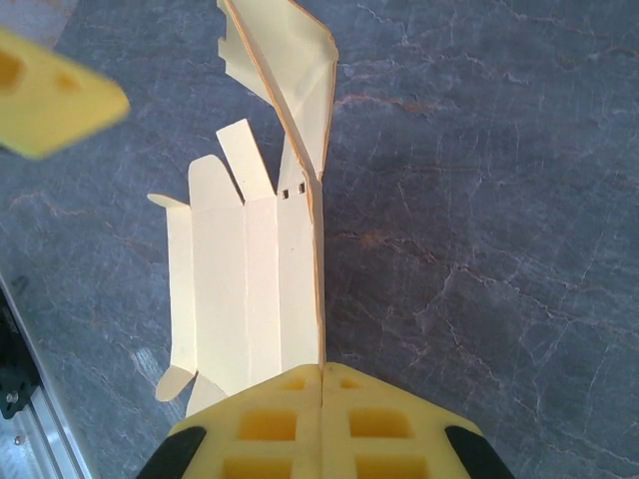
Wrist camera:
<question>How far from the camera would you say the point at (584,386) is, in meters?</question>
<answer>0.215 meters from the camera.</answer>
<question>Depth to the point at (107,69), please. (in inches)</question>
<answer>Somewhere near 18.5 inches.</answer>
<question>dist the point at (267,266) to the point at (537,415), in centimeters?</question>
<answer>Looks like 18.0 centimeters.</answer>
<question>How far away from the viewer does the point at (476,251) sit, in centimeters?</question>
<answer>Around 25.0 centimeters.</answer>
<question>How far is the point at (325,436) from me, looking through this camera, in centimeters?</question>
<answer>Its depth is about 6.1 centimeters.</answer>
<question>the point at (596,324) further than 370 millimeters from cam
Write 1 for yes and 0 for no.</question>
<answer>0</answer>
